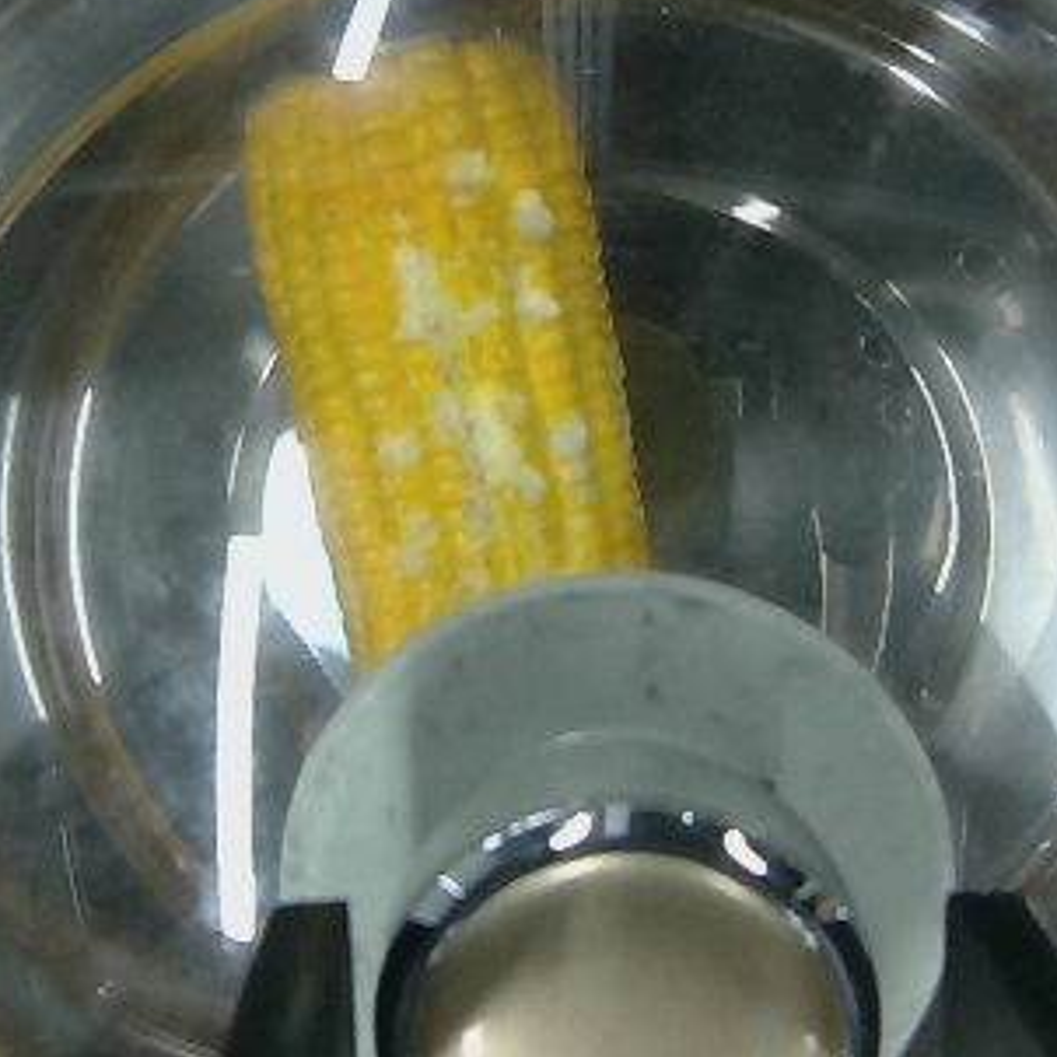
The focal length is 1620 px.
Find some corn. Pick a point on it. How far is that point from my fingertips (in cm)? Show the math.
Where the fingertips would meet: at (648, 989), depth ≈ 16.0 cm
Corn: at (428, 260), depth ≈ 23.0 cm
Forward = object depth - fingertip depth = 23.0 - 16.0 = 7.0 cm
Right of the fingertips ≈ -2.6 cm
Down from the fingertips ≈ -7.7 cm
Distance = sqrt(forward^2 + right^2 + down^2) = sqrt(7.0^2 + (-2.6)^2 + (-7.7)^2) = 10.7 cm
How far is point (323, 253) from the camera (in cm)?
23.3
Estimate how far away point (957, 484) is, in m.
0.284
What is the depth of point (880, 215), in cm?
26.6
